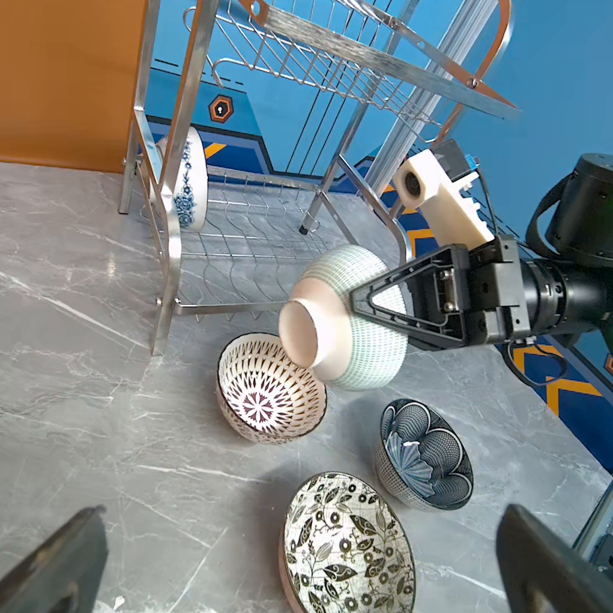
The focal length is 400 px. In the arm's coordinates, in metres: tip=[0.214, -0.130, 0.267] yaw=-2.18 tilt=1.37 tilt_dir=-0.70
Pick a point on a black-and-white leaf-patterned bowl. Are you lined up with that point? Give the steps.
Black-and-white leaf-patterned bowl: at (343, 555)
Going straight down, the gripper lands: below the picture
Offset right in the picture: about 0.153 m
Offset up in the picture: about 0.098 m
Picture right, in the arm's axes = (cos(yaw), sin(yaw)) = (cos(-2.18), sin(-2.18)) = (-0.572, -0.820)
Picture up, in the arm's axes = (-sin(yaw), cos(yaw)) = (0.820, -0.572)
Move = offset right * picture right + offset up * picture up = 0.153 * (-0.572, -0.820) + 0.098 * (0.820, -0.572) = (-0.007, -0.182) m
Goal = tip + move = (0.214, -0.130) + (-0.007, -0.182) = (0.207, -0.312) m
Distance to move = sqrt((-0.007)^2 + (-0.182)^2) = 0.182 m
Lined up (within 0.02 m)? 0.182 >= 0.02, so no
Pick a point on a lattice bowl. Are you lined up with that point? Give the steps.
Lattice bowl: at (271, 394)
Going straight down, the gripper lands: below the picture
Offset right in the picture: about 0.074 m
Offset up in the picture: about 0.232 m
Picture right, in the arm's axes = (cos(yaw), sin(yaw)) = (cos(-2.18), sin(-2.18)) = (-0.572, -0.820)
Picture up, in the arm's axes = (-sin(yaw), cos(yaw)) = (0.820, -0.572)
Move = offset right * picture right + offset up * picture up = 0.074 * (-0.572, -0.820) + 0.232 * (0.820, -0.572) = (0.148, -0.193) m
Goal = tip + move = (0.214, -0.130) + (0.148, -0.193) = (0.362, -0.323) m
Distance to move = sqrt(0.148^2 + (-0.193)^2) = 0.243 m
Lined up (within 0.02 m)? 0.243 >= 0.02, so no
